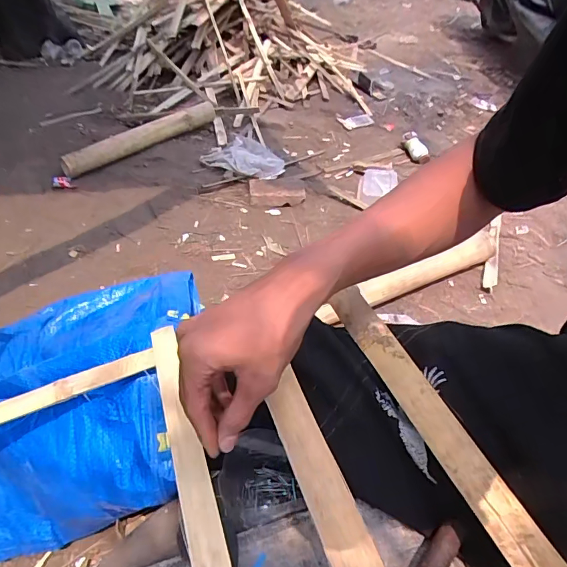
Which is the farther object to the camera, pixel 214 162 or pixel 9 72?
pixel 9 72

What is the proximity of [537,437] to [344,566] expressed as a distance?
7.48 inches

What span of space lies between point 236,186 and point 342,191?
1.036ft

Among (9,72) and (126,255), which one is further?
(9,72)

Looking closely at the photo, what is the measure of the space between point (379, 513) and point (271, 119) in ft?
4.688

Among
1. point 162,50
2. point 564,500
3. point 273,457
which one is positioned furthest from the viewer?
point 162,50

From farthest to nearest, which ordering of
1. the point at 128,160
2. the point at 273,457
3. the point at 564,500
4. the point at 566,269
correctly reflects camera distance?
1. the point at 128,160
2. the point at 566,269
3. the point at 273,457
4. the point at 564,500

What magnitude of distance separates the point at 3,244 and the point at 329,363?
3.298 ft

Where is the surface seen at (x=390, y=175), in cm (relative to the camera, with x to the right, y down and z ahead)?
(32.3, -32.5, 130.7)

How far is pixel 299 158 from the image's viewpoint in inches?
56.08

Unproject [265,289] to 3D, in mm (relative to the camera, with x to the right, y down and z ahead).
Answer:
(-13, 5, 311)

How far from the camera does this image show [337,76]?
1.890m

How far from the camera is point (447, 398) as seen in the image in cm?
38.9

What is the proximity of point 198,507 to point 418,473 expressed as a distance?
0.195 meters

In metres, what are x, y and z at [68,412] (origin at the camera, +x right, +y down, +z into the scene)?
(-0.238, 0.143, 0.481)

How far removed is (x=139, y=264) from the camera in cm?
103.1

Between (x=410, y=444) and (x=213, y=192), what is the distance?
3.271ft

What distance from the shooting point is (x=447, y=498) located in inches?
14.93

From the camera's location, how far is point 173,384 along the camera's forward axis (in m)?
0.416

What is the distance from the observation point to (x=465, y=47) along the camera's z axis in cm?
213.8

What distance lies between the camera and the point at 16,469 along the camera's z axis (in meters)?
0.523

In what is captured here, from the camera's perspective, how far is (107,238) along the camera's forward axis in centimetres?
109.2

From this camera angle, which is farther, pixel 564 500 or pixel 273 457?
pixel 273 457
